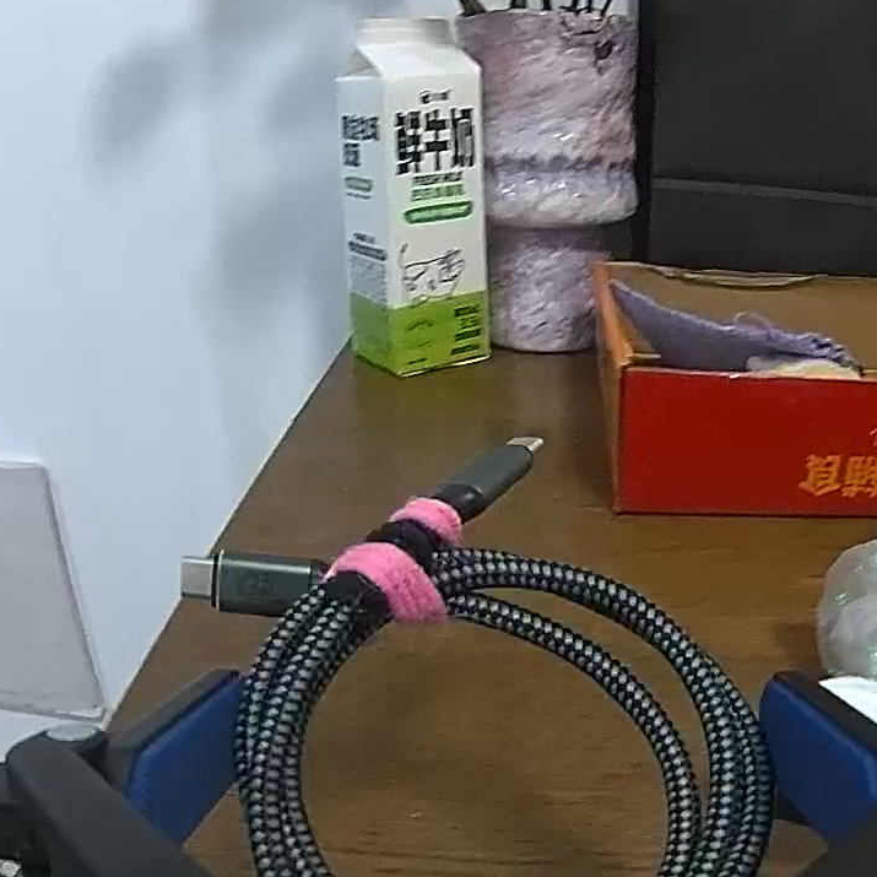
1. On a centred gripper, which side is a bumper pad against the black paper bag located at (823, 65) least needed, right or left?
Left.
2. Swinging the camera right or left would put the black paper bag located at (823, 65) farther from the centre of view. Which is it?
Left.
